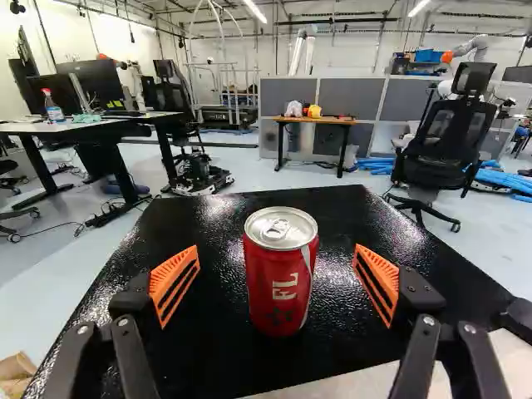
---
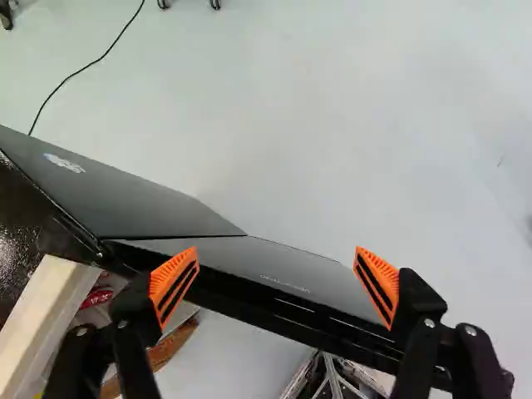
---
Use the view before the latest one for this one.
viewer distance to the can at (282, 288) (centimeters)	14.7
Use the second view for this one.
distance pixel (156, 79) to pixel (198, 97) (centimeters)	33.1
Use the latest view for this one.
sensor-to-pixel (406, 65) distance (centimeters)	107.6
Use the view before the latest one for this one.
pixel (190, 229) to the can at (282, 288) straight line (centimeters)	21.4
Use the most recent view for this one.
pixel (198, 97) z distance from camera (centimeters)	119.2
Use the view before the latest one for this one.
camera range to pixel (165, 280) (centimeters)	13.2
